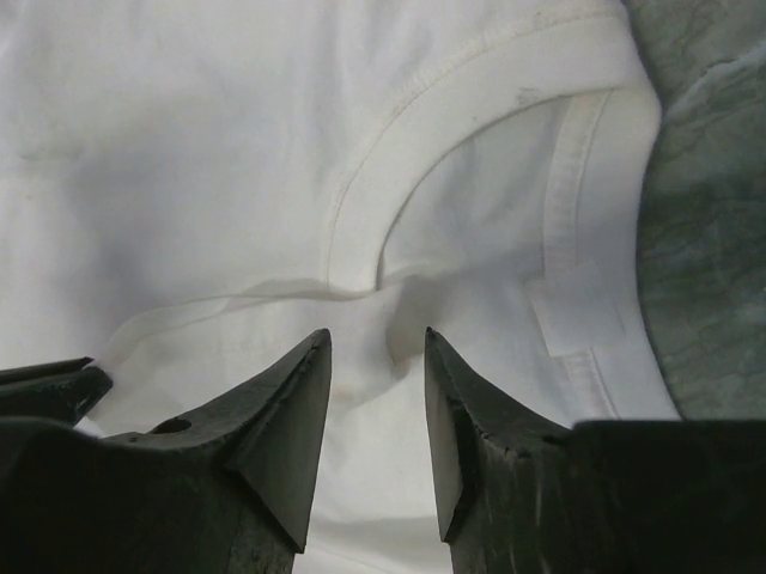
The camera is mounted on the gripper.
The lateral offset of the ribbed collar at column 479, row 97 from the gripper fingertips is 3.4 centimeters right.
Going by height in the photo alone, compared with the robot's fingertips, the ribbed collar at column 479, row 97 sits higher.
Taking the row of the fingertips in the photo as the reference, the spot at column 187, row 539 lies below it.
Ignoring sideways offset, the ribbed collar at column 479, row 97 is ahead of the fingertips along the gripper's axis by 6.6 centimeters.
